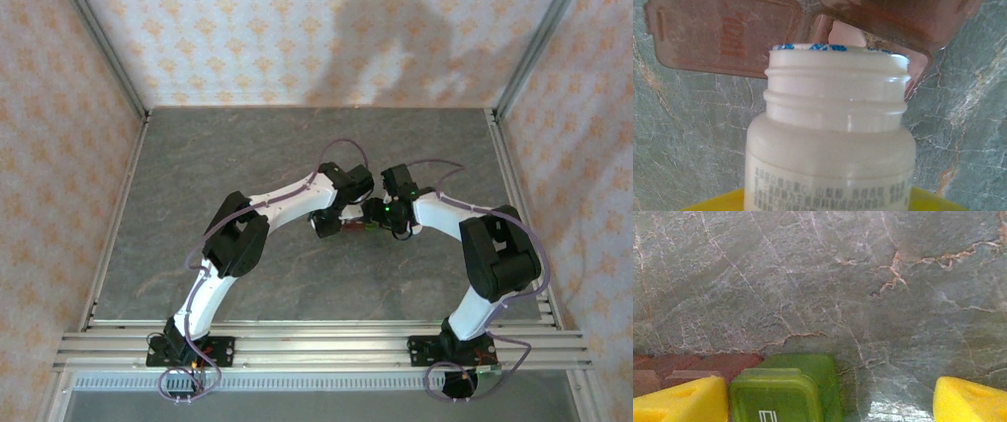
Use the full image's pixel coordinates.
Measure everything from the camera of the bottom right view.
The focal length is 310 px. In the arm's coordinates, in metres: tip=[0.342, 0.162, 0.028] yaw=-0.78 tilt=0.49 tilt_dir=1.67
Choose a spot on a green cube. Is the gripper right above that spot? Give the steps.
Green cube: pixel (784, 412)
Where the gripper would land: (831, 391)
Offset right in the picture ≈ -0.010 m
Offset up in the picture ≈ -0.003 m
Picture right, in the arm's axes = (cos(yaw), sin(yaw)) = (cos(-0.78), sin(-0.78)) = (0.711, -0.703)
Picture up, in the arm's axes = (-sin(yaw), cos(yaw)) = (0.703, 0.711)
Move = offset right × picture right + offset up × picture up = -0.010 × (0.711, -0.703) + (-0.003) × (0.703, 0.711) = (-0.009, 0.005) m
Goal = tip + move = (0.342, 0.162) + (-0.009, 0.005) = (0.333, 0.167) m
Length of the move = √((-0.009)² + 0.005²) = 0.010 m
Lined up (within 0.02 m)? 0.010 < 0.02, so yes
